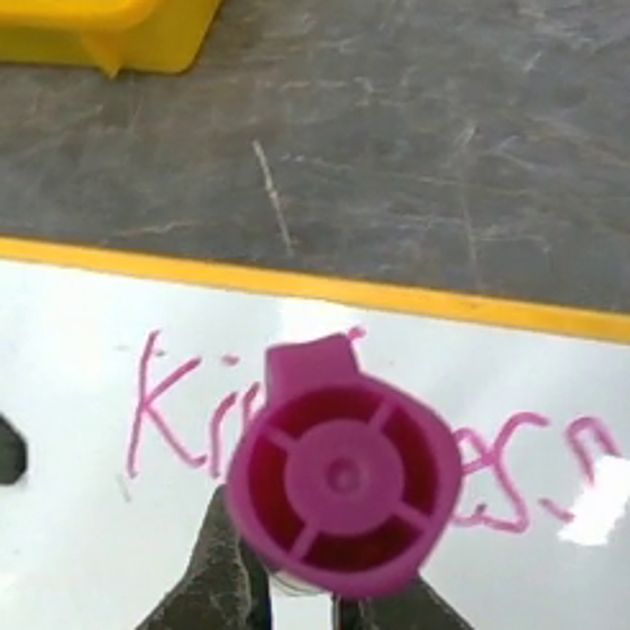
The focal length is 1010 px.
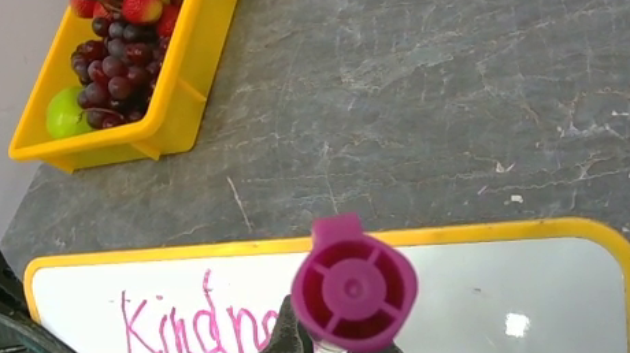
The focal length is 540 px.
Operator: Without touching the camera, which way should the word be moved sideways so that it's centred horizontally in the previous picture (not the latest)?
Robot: left
